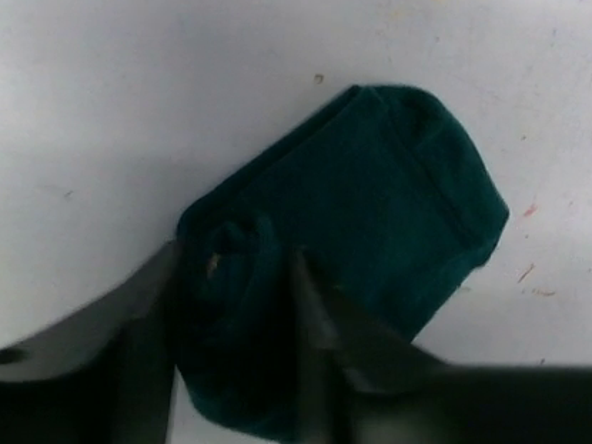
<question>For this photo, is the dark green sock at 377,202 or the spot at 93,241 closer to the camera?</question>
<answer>The spot at 93,241 is nearer the lens.</answer>
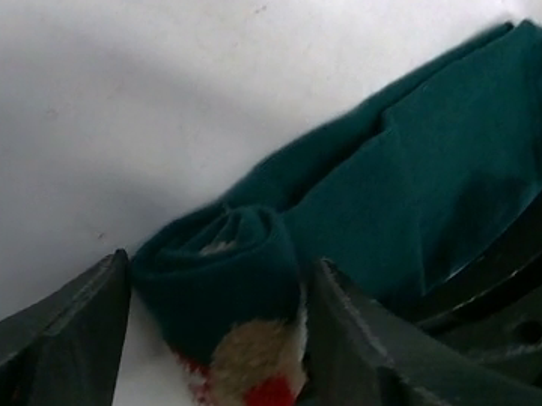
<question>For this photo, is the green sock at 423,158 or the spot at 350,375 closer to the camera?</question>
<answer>The spot at 350,375 is nearer the lens.</answer>
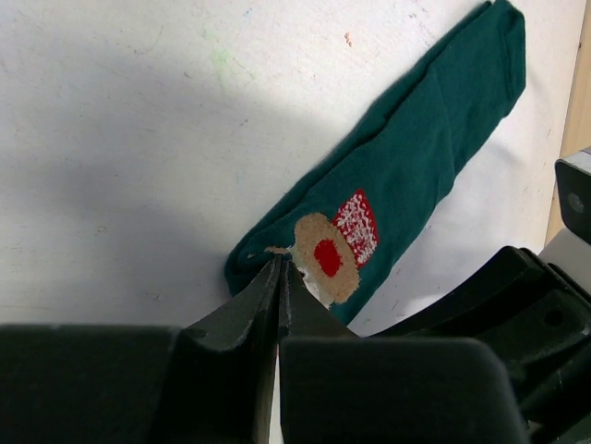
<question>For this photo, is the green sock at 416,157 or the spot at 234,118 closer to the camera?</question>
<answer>The spot at 234,118 is nearer the lens.</answer>
